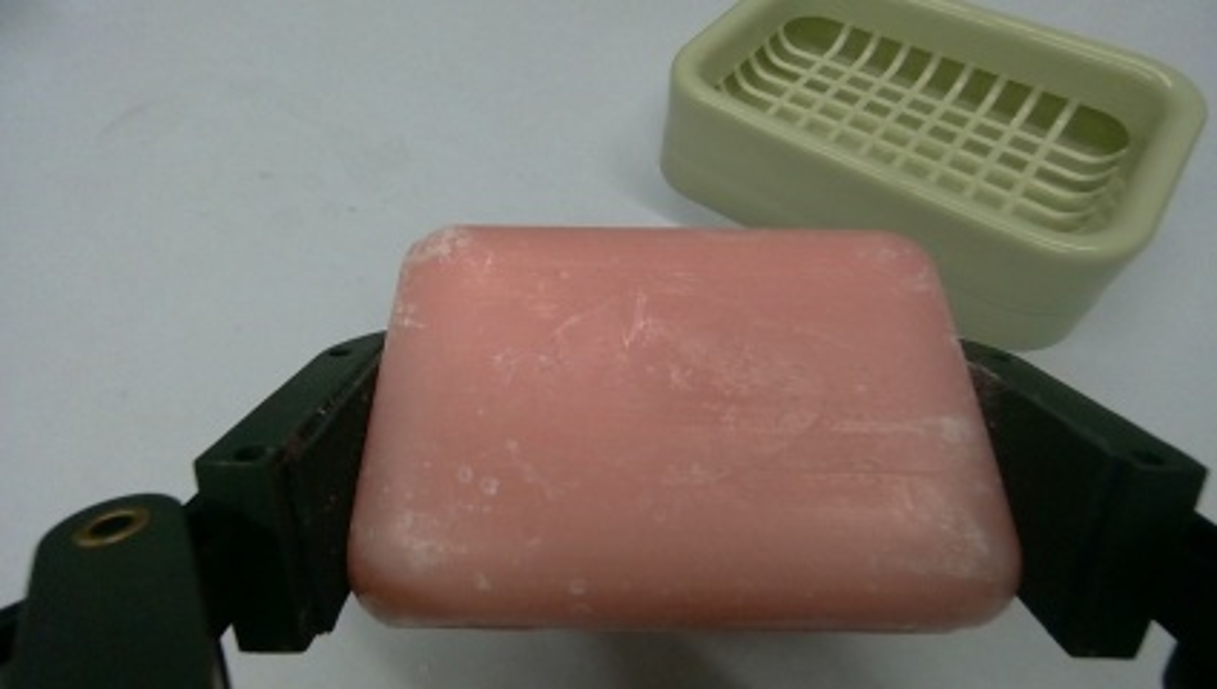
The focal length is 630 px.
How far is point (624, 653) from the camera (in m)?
0.121
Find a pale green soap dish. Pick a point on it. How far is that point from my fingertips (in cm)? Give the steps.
Where the fingertips would meet: at (656, 380), depth: about 11.2 cm
Pale green soap dish: at (948, 136), depth: about 17.8 cm
Forward = object depth - fingertip depth = 17.8 - 11.2 = 6.6 cm
Right of the fingertips: about 8.9 cm
Down from the fingertips: about -6.6 cm
Straight-line distance = sqrt(forward^2 + right^2 + down^2) = sqrt(6.6^2 + 8.9^2 + (-6.6)^2) = 12.9 cm
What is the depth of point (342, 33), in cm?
24.8
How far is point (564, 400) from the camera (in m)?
0.073
